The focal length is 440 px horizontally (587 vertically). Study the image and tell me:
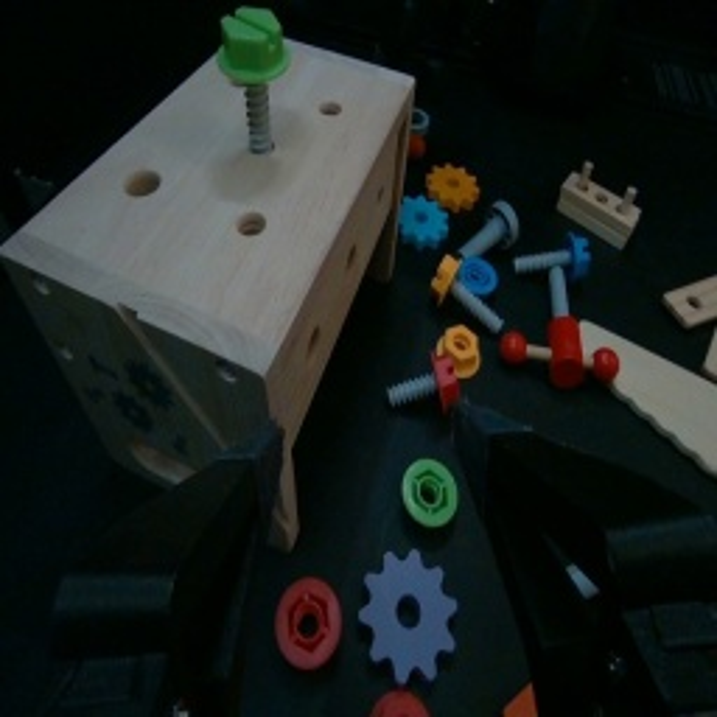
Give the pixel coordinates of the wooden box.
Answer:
(211, 239)

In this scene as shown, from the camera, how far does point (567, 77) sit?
35.4 centimetres
